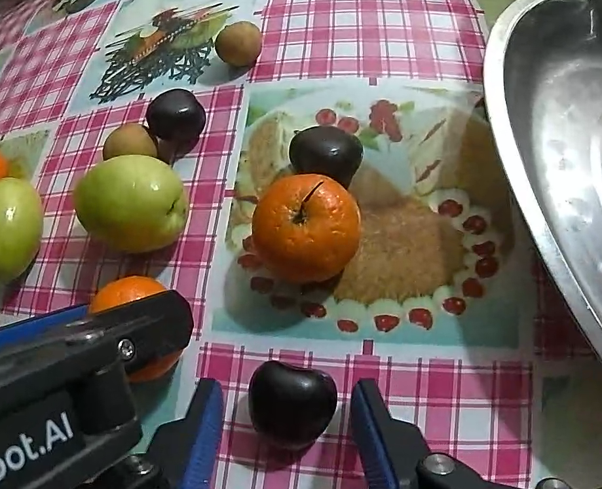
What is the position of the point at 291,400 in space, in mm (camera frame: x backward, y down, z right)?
(-108, 44, -3)

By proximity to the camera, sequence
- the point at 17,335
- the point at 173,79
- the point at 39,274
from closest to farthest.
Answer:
the point at 17,335 → the point at 39,274 → the point at 173,79

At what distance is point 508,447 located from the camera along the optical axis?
10.7 centimetres

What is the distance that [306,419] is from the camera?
108mm

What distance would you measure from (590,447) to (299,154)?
150 millimetres

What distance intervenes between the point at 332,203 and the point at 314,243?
1.4 cm

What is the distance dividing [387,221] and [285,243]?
4.5cm

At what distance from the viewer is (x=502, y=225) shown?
13.8 cm

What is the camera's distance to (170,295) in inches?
4.56

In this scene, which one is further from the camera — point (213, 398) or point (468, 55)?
point (468, 55)

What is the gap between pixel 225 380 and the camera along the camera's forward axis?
0.133 metres

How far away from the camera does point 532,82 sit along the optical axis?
5.85 inches

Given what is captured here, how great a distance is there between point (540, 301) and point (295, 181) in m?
0.096

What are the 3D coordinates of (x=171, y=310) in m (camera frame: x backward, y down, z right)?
(-0.113, 0.019, -0.038)

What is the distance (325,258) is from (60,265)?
0.127 metres

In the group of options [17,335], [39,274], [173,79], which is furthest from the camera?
[173,79]

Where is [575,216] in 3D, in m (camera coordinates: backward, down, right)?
(-0.132, -0.014, 0.109)

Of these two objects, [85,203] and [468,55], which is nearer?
[85,203]

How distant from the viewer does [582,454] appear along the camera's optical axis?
99 millimetres

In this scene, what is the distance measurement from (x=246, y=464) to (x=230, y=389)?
0.089ft

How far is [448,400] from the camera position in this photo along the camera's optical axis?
118mm

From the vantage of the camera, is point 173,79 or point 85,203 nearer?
point 85,203

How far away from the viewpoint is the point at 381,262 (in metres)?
0.140
